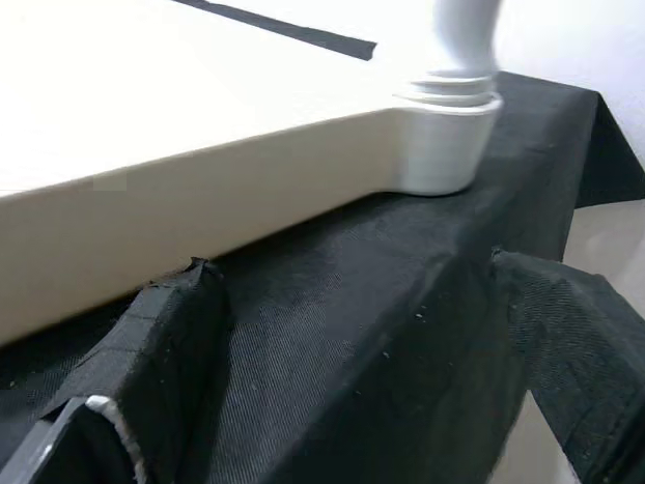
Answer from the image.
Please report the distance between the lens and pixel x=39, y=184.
I'd say 0.085 metres.
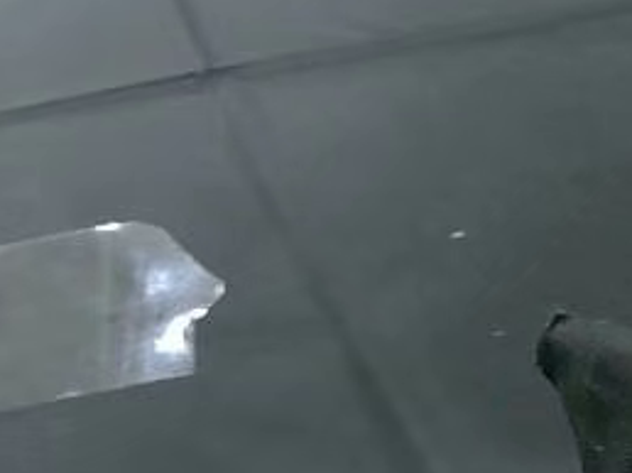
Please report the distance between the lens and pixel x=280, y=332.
I'd say 0.215 metres.
